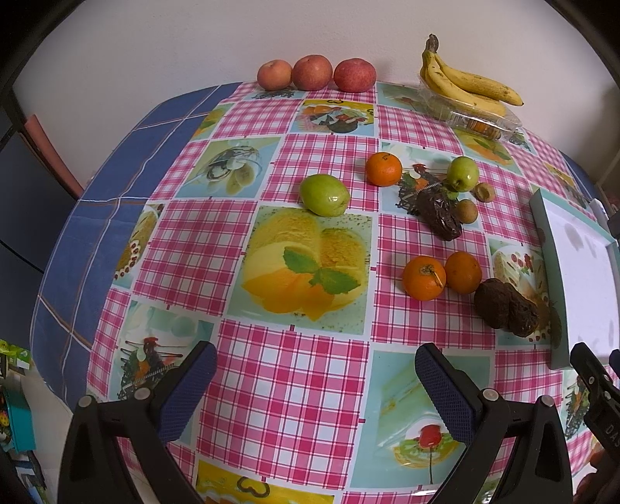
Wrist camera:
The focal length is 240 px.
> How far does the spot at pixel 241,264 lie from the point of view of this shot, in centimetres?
About 20.5 cm
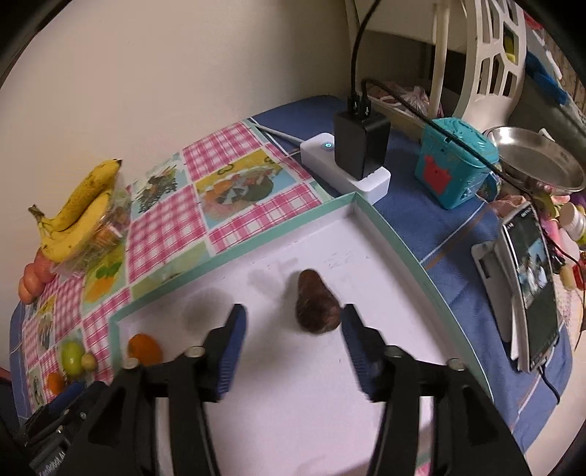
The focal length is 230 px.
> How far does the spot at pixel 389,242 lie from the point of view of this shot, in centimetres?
About 17.9 cm
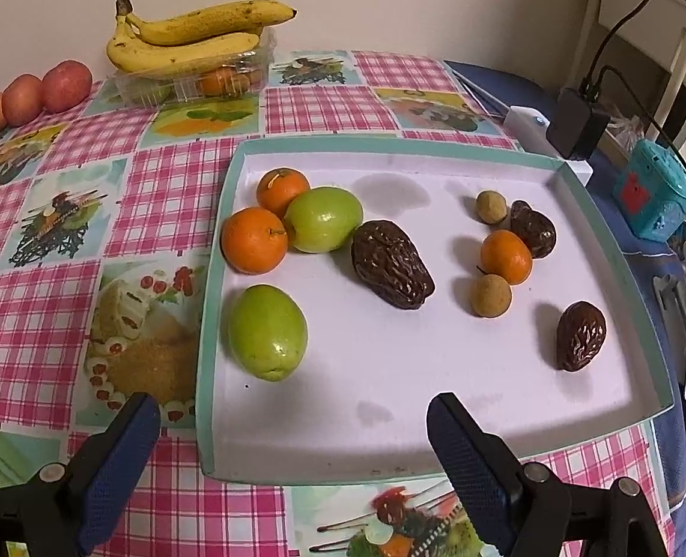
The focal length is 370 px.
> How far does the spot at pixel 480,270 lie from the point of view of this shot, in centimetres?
About 23.3 cm
